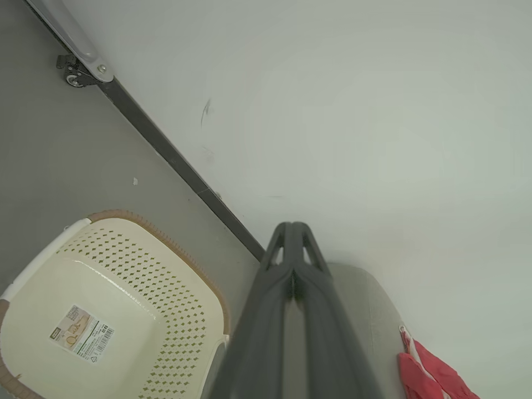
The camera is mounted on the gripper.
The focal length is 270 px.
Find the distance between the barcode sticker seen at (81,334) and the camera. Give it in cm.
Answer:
Estimated at 38.3 cm.
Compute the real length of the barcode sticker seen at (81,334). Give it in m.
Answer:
0.078 m end to end.
